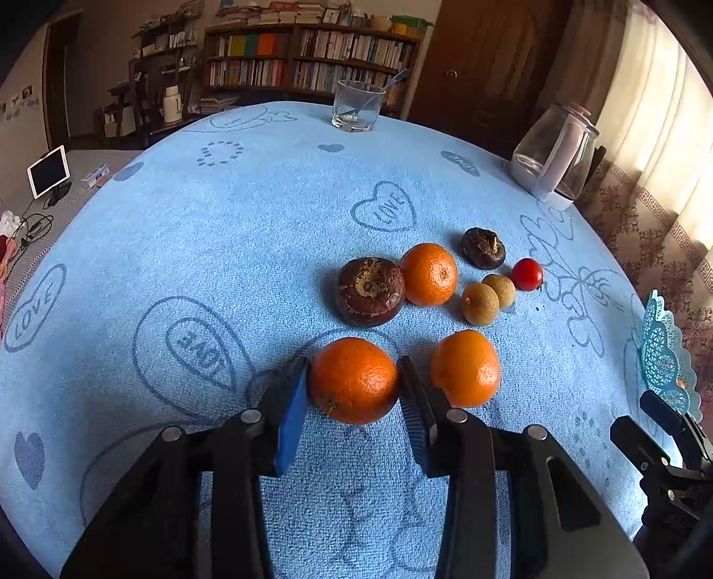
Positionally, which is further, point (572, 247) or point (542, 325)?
point (572, 247)

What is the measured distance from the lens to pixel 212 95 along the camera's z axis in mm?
1599

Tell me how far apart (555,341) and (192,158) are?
1.262 ft

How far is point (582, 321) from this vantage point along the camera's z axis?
202 mm

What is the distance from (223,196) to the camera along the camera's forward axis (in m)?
0.199

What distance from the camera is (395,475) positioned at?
103 millimetres

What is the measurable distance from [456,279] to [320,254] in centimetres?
9.1

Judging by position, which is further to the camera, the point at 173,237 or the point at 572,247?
the point at 572,247

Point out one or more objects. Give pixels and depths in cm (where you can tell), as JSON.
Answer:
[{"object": "dark fruit", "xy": [482, 247], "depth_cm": 20.3}, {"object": "orange", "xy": [354, 379], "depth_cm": 10.0}, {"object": "brown mangosteen", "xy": [370, 291], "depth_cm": 14.6}, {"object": "tablet", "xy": [47, 171]}, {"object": "drinking glass", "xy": [357, 107]}, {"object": "cherry tomato", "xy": [527, 275], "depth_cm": 19.9}]

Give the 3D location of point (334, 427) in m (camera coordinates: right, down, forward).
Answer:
(-0.009, 0.061, 0.114)

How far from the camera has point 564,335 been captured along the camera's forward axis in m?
0.185

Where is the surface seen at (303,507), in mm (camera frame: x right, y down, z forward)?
(-21, 88, 86)

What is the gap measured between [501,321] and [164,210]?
274 mm

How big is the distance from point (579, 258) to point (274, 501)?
16.52 inches

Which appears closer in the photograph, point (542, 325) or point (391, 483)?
point (391, 483)

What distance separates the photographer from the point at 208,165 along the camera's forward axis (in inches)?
8.77

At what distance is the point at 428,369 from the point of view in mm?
145

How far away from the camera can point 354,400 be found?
0.099m
